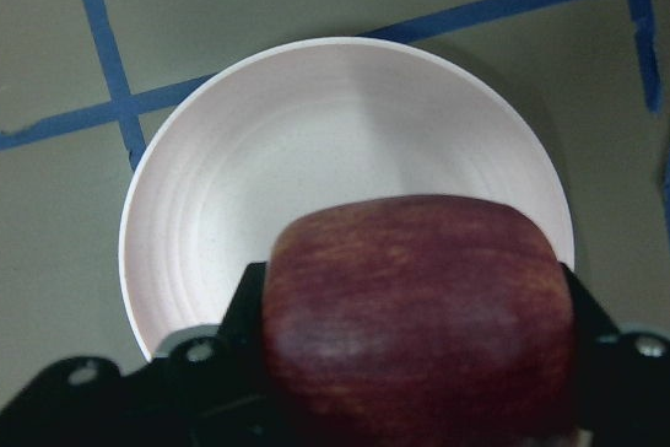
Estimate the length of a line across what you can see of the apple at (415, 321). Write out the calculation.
True size ≈ 6.5 cm
Edge pixels: (262, 323), (572, 319)
Apparent size = √((572 - 262)² + (323 - 319)²) = 310 px
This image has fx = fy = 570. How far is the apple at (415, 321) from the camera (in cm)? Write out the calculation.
Depth = focal length × true size / apparent size = 570 × 6.5 / 310 = 12.0 cm
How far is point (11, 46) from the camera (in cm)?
27.0
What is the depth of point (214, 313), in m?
0.277
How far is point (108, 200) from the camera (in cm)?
28.0
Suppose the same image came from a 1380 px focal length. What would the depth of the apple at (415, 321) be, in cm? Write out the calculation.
Depth = focal length × true size / apparent size = 1380 × 6.5 / 310 = 28.9 cm
